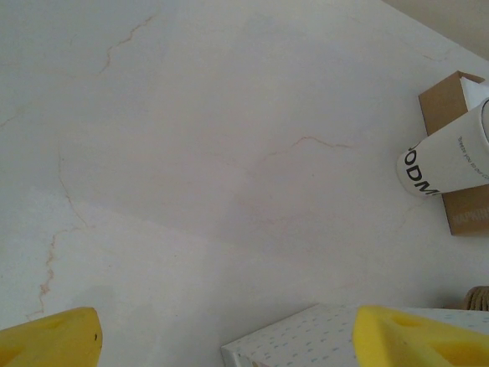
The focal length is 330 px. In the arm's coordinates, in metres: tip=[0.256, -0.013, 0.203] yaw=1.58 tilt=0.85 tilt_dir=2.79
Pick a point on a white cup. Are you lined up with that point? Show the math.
White cup: pixel (449, 161)
Going straight down, the gripper lands at: (139, 318)
Error right in the image ≈ 0.298 m
Error up in the image ≈ 0.150 m
Image right, in the arm's axes = (cos(yaw), sin(yaw)) = (cos(1.58), sin(1.58)) = (-0.009, 1.000)
Image up, in the arm's axes = (-sin(yaw), cos(yaw)) = (-1.000, -0.009)
Move = error right × image right + error up × image up = 0.298 × (-0.009, 1.000) + 0.150 × (-1.000, -0.009) = (-0.153, 0.297) m
Target = tip + move = (0.256, -0.013) + (-0.153, 0.297) = (0.103, 0.284) m
Length of the move = √((-0.153)² + 0.297²) = 0.334 m
Lined up (within 0.02 m)? 0.334 ≥ 0.02, so no
